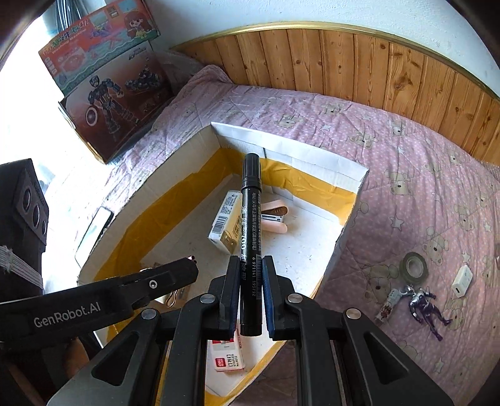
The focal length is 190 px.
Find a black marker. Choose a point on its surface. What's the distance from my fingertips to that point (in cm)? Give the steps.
Where the fingertips would meet: pixel (251, 264), depth ≈ 12.9 cm
Black marker: pixel (250, 225), depth ≈ 12.6 cm
Forward = object depth − fingertip depth = 12.6 − 12.9 = -0.3 cm
Right of the fingertips ≈ -0.1 cm
Down from the fingertips ≈ -2.8 cm
Total distance = √(forward² + right² + down²) = √((-0.3)² + (-0.1)² + (-2.8)²) = 2.8 cm
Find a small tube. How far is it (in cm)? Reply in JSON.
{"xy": [388, 304], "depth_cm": 17.7}
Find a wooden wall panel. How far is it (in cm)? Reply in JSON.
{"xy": [359, 65], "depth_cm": 31.8}
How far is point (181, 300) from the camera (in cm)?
23.5
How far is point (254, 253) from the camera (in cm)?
11.9
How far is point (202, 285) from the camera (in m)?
0.254
